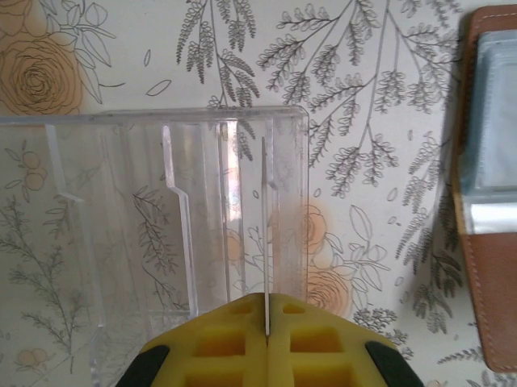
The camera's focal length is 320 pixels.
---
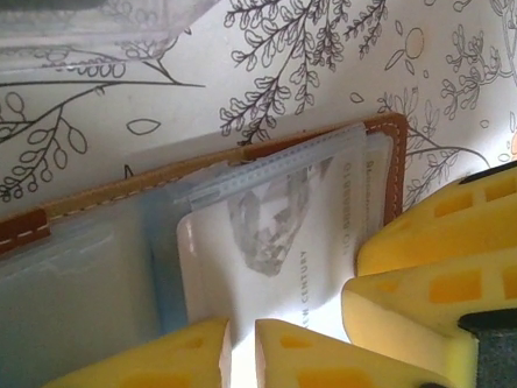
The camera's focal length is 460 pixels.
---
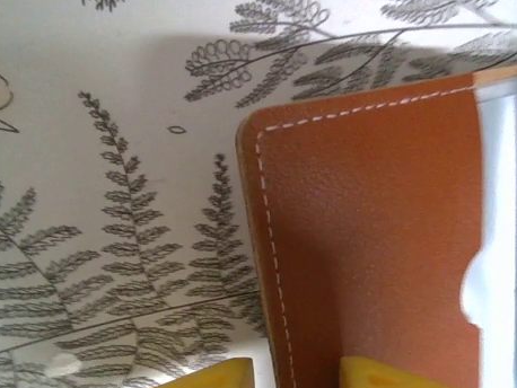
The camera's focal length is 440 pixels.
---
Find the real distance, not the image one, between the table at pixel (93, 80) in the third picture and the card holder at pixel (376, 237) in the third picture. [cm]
6.5 centimeters.
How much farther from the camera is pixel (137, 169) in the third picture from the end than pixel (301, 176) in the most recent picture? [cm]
6.7 centimeters.
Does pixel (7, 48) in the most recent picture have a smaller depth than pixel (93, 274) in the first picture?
Yes.
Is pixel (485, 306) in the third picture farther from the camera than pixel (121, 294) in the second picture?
Yes.
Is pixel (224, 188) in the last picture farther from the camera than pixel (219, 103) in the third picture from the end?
No.
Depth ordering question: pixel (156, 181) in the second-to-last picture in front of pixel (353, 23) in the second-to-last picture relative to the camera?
Yes.
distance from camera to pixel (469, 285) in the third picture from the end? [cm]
14.2 centimeters.
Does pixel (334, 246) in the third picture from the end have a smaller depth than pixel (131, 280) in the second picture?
No.
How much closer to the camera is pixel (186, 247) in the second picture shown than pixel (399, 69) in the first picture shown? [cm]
5.9 centimeters.
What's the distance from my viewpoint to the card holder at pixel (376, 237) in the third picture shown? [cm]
9.3 centimeters.
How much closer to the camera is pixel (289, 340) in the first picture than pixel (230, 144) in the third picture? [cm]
2.7 centimeters.
